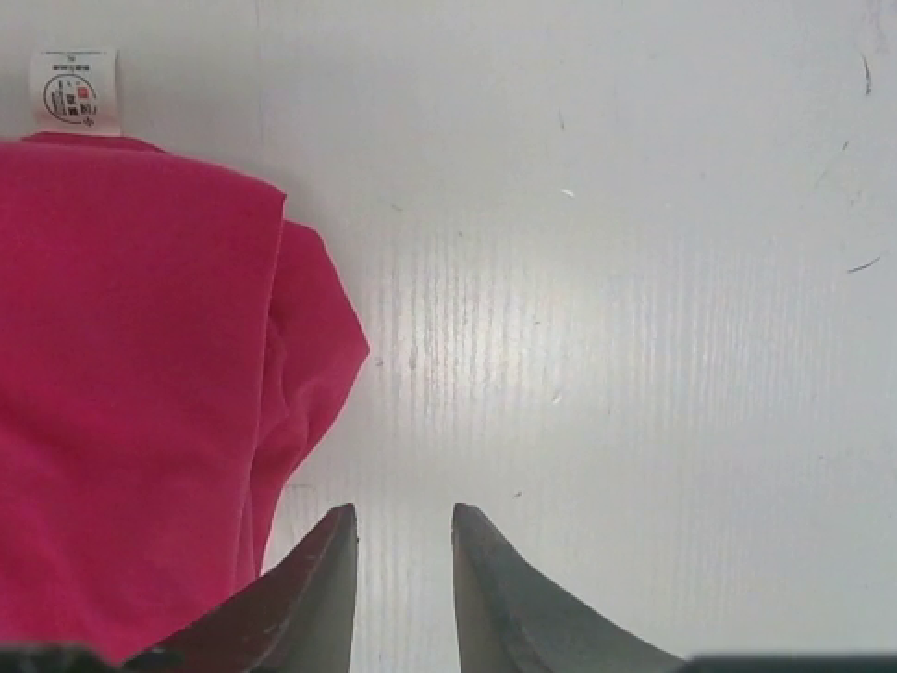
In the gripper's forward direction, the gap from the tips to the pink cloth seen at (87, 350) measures 6.2cm.
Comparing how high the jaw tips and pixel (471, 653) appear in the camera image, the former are higher.
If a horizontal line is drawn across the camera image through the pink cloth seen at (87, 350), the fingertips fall below it.
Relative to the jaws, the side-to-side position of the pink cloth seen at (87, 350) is 8.7cm left.
